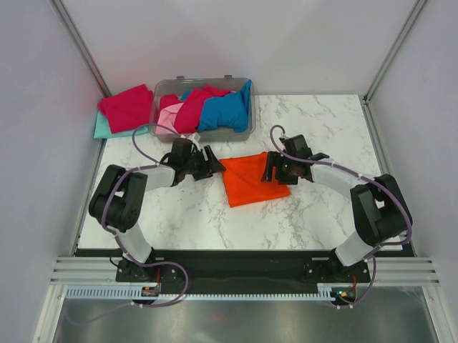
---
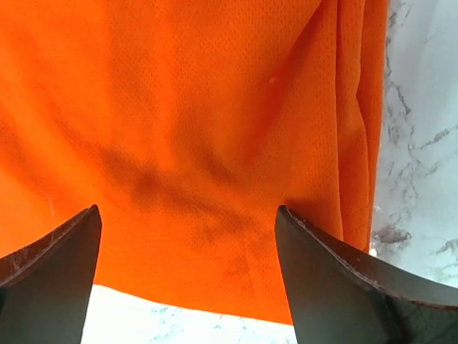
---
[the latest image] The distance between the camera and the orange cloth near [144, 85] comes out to 0.143 metres.
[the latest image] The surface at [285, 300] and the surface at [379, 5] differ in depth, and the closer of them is the surface at [379, 5].
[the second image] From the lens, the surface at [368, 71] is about 0.132 metres away.
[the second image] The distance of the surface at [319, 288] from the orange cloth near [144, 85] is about 0.092 metres.
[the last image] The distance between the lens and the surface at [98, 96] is 0.151 metres.
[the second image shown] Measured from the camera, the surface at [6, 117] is 0.169 metres away.
